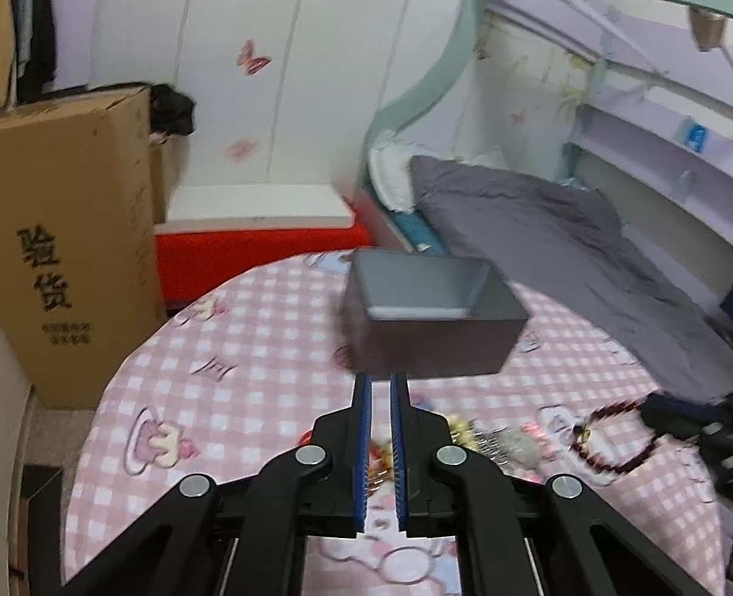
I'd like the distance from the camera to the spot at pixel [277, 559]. 2.0 inches.
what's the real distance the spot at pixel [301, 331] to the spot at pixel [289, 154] 47.1 inches.
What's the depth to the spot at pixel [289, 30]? 40.7 inches.
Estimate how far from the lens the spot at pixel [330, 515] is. 2.6 inches.
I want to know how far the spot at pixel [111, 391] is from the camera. 8.8 inches.
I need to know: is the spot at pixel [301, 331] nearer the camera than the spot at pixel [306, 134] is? Yes.
